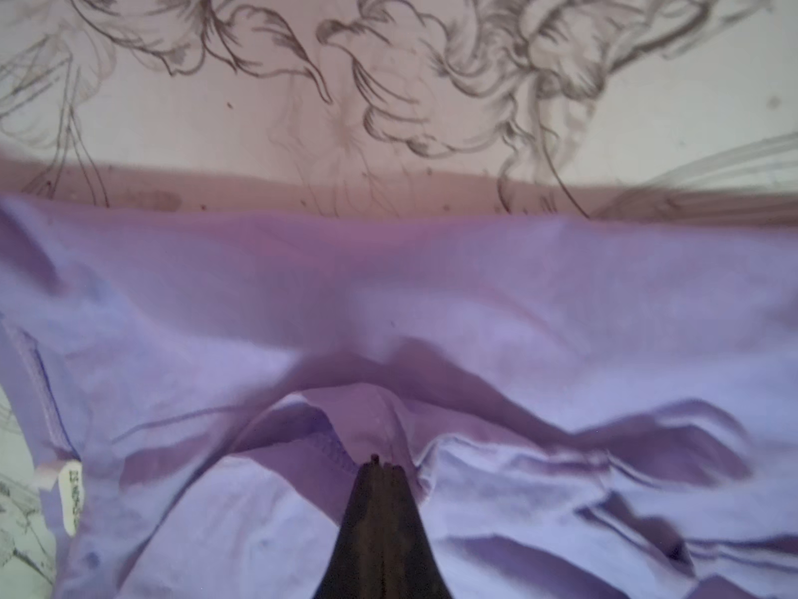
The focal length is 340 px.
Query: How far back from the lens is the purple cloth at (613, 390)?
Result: The camera depth at the purple cloth at (613, 390) is 4.4 inches.
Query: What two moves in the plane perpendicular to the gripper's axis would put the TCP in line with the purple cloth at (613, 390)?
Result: The sideways and vertical offset from the gripper's axis to the purple cloth at (613, 390) is 3.0 inches right and 0.4 inches up.
